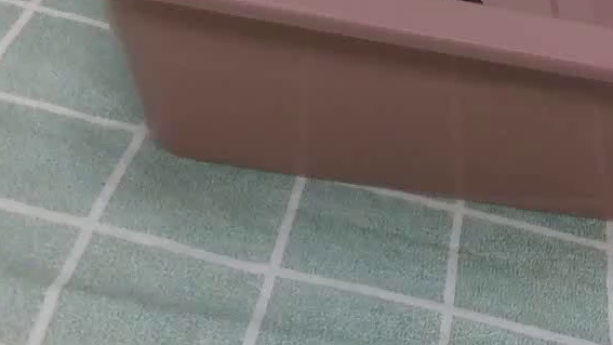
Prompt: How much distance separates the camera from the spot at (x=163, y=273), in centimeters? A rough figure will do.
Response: 26 centimeters

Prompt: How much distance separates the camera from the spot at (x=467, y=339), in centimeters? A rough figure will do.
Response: 26 centimeters

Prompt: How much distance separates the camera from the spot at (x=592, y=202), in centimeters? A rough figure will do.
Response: 28 centimeters

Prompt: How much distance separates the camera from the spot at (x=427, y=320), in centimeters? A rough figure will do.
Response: 26 centimeters

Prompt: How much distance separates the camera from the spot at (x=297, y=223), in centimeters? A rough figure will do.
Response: 28 centimeters

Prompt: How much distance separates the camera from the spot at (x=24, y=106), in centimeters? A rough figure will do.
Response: 29 centimeters

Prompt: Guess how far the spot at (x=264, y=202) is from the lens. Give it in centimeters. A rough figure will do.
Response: 28 centimeters

